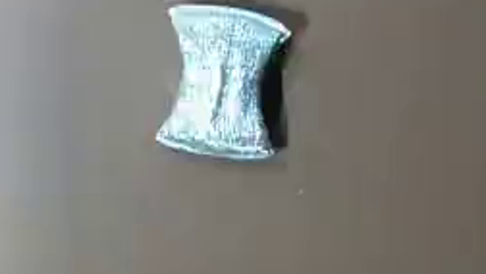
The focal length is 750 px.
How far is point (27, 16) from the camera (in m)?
0.602
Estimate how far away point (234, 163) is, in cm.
61.8
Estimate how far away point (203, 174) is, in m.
0.620
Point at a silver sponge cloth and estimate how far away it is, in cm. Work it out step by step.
Pixel: (226, 85)
Edges: (215, 157), (232, 6)
Size in pixels = √((232 − 215)² + (157 − 6)²) = 152 px
True size ≈ 12.3 cm
Distance = focal length × true size / size in pixels = 750 × 12.3 / 152 = 60.7 cm
